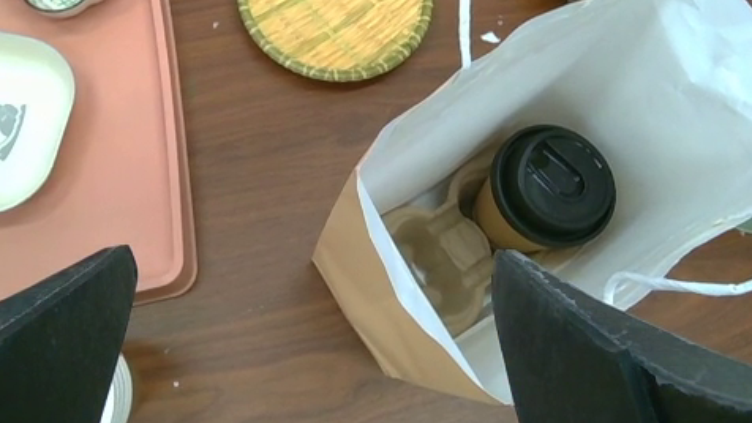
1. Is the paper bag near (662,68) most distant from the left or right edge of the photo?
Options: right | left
left
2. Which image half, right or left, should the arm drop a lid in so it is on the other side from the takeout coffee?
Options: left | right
left
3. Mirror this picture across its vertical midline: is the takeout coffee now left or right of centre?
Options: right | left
left
